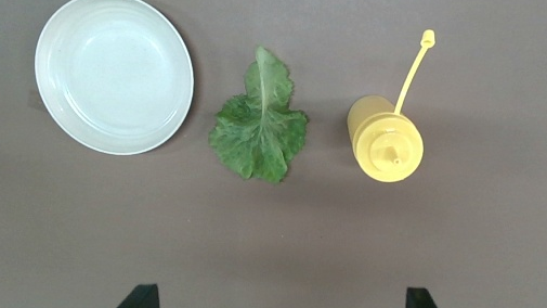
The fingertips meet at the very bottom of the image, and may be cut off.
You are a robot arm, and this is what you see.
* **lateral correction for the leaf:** left
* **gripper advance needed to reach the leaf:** 0.38 metres
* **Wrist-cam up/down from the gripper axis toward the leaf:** up
